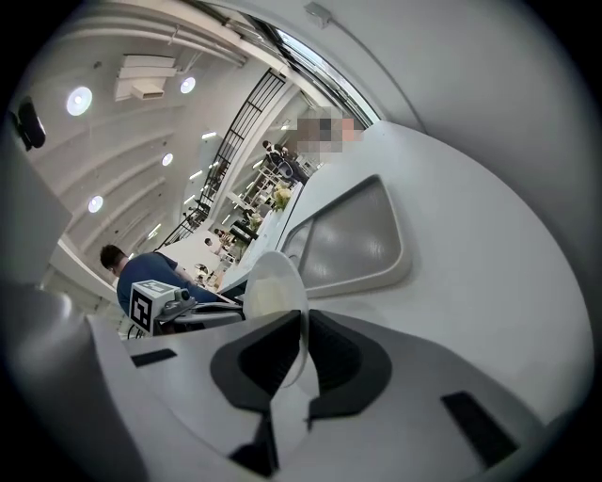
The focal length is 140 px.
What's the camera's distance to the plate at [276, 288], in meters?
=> around 0.136 m
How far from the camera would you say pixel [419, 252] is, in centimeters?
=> around 14.1 cm
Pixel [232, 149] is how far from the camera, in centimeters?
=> around 464.4 cm
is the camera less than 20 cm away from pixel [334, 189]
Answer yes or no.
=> no
